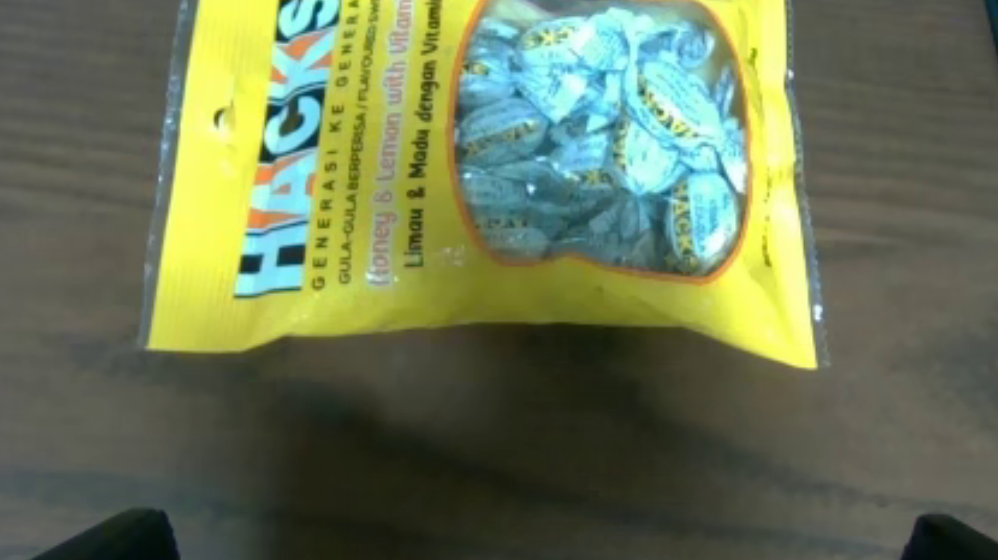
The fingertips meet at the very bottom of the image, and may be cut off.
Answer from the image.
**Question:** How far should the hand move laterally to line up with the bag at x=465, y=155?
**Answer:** Left: 1.5 cm

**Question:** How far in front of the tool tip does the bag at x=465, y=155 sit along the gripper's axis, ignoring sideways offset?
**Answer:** 10.9 cm

